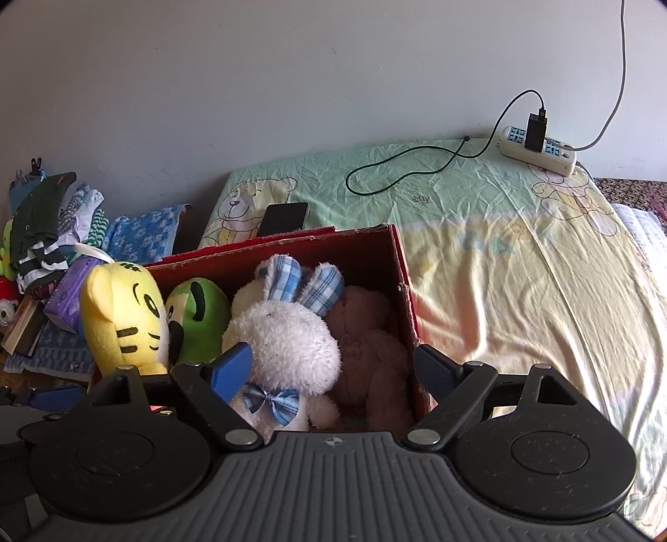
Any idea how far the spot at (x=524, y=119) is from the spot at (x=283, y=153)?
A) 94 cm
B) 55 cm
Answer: B)
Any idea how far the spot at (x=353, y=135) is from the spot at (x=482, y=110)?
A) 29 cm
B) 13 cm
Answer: A)
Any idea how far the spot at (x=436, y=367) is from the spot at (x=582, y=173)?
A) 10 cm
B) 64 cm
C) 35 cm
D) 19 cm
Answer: B)
